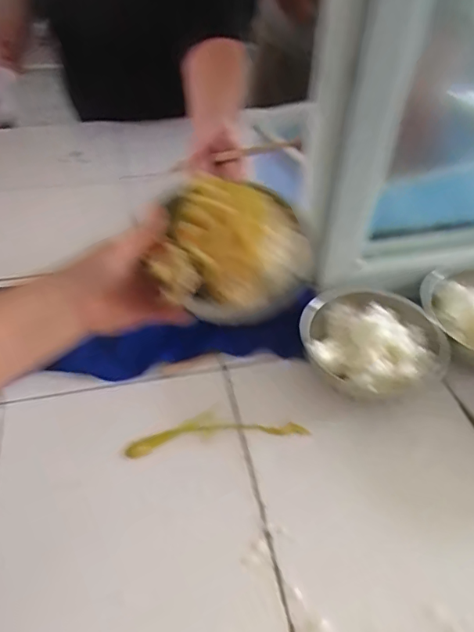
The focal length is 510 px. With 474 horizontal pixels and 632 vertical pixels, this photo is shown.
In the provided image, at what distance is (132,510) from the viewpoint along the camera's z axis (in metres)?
0.49

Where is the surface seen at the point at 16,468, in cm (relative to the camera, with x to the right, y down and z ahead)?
(-22.7, 15.7, 52.1)

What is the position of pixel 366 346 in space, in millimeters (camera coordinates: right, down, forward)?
(143, 33, 561)

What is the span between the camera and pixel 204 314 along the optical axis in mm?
425

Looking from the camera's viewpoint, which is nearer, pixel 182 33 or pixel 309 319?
pixel 309 319

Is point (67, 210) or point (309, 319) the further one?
point (67, 210)

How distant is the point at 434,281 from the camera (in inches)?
24.99

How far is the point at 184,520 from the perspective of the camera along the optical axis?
474 mm

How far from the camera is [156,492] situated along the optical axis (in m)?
0.49

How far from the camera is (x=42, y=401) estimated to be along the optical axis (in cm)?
56.6

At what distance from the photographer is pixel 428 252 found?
64.8 cm

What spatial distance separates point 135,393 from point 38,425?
0.11m

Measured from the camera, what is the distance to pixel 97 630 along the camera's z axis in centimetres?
41.9

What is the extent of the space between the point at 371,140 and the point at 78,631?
20.21 inches

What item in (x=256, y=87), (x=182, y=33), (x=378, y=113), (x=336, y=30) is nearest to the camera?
(x=336, y=30)

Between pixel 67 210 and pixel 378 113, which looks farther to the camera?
pixel 67 210

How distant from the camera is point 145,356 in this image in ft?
2.01

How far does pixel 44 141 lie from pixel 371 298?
715 millimetres

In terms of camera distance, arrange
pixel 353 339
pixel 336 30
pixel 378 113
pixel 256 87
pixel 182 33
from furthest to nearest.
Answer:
pixel 256 87 > pixel 182 33 > pixel 353 339 > pixel 378 113 > pixel 336 30

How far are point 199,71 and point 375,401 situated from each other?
0.55 meters

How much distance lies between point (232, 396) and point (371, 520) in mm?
190

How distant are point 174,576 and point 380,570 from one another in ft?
0.60

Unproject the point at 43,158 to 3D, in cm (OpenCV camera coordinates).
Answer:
(-36.4, -29.6, 95.4)
